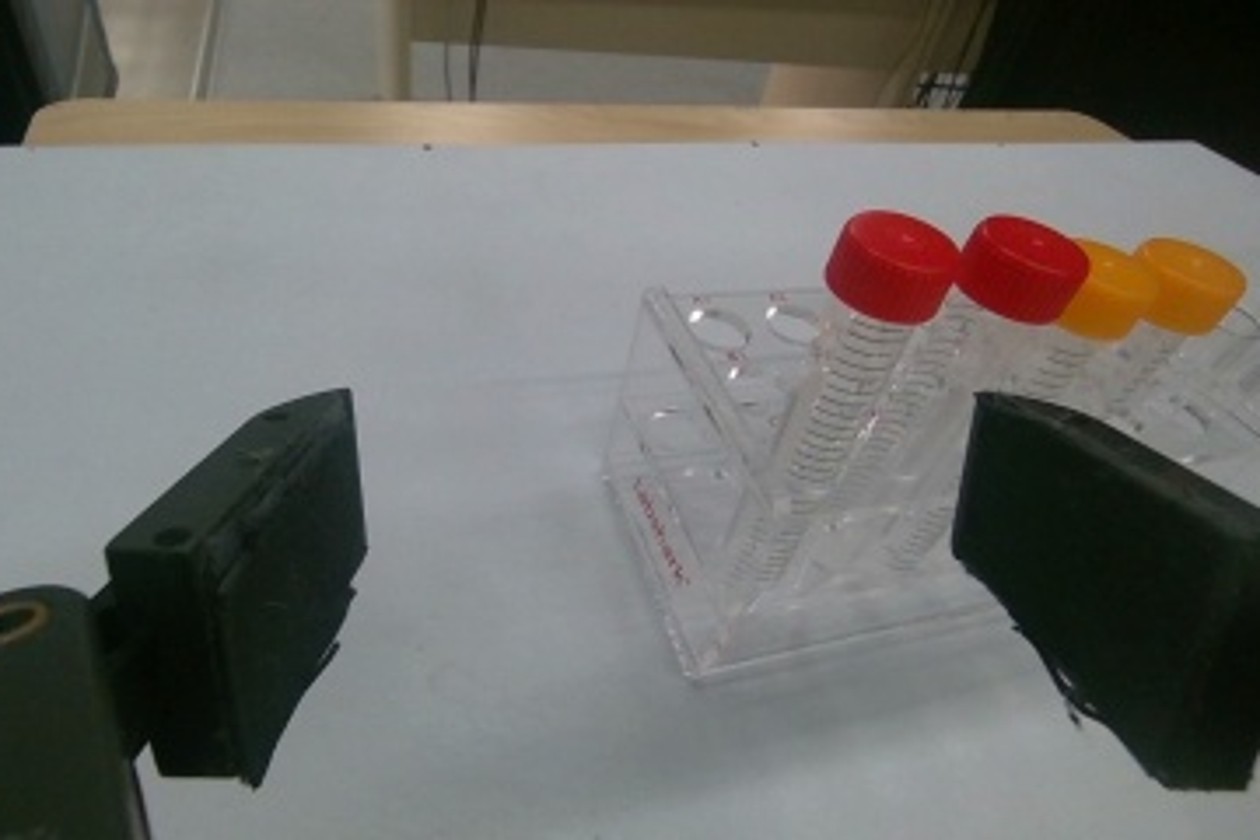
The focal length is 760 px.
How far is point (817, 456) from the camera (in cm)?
16.1
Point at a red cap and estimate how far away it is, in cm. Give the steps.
Position in the image: (894, 260)
Opposite edges: (837, 240), (944, 293)
Size in pixels = √((944 - 837)² + (293 - 240)²) = 119 px
Actual size ≈ 2.0 cm
Distance from the camera = focal length · actual size / size in pixels = 760 · 2.0 / 119 = 12.8 cm
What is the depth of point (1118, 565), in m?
0.075
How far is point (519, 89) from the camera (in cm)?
216.6
